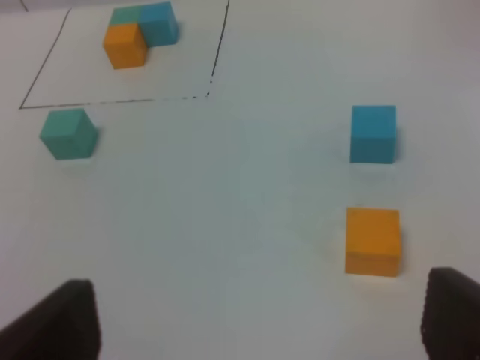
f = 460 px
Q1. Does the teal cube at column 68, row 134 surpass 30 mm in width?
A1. Yes

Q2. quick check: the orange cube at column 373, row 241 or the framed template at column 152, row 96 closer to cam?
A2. The orange cube

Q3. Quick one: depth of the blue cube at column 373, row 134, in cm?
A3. 41.5 cm

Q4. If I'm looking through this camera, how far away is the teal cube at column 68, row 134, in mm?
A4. 474 mm

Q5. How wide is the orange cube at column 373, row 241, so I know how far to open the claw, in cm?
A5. 4.1 cm

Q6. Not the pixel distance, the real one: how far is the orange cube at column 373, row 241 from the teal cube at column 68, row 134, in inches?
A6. 12.5 in

